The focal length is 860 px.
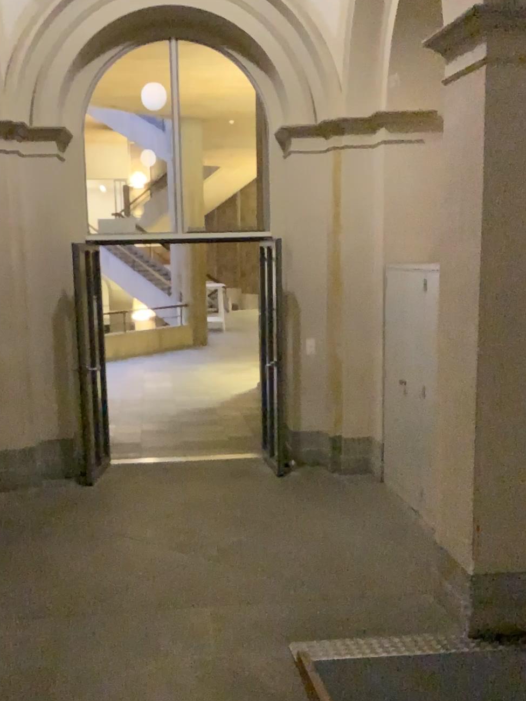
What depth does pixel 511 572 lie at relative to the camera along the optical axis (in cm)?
451

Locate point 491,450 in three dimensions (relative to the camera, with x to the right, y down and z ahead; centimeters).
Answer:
(116, 51, 442)

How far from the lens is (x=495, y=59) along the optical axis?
4.20m

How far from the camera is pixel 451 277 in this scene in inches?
177

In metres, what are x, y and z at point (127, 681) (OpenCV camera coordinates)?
(-0.64, 1.57, 4.03)

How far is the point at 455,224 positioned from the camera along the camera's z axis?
4432 millimetres

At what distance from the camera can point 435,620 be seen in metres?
4.64

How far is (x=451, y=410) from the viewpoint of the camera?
459cm

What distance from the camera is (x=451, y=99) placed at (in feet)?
14.4

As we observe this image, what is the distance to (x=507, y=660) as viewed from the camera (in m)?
4.16

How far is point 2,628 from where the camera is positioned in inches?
180

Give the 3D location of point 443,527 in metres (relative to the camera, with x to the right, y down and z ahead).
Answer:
(1.01, 1.00, 4.85)
